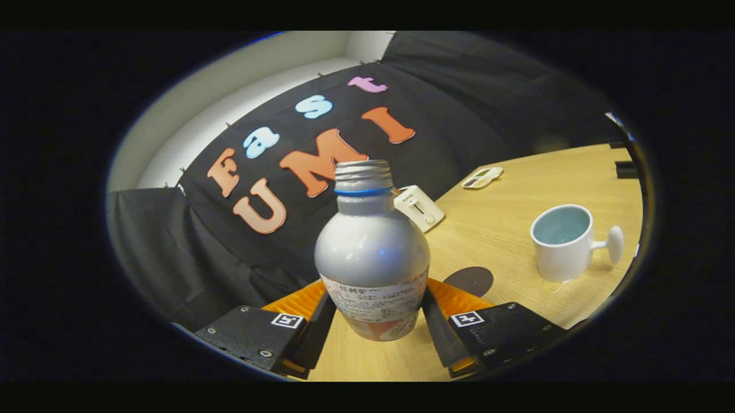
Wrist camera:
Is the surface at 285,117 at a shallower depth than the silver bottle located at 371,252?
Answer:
No
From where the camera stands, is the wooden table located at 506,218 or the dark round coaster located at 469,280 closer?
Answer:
The dark round coaster
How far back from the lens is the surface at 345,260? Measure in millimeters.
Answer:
80 mm
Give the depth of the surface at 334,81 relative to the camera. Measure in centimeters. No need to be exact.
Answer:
71 cm
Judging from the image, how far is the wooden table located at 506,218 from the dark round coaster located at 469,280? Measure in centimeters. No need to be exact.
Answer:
17 cm
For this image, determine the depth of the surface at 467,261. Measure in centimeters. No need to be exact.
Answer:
30 cm
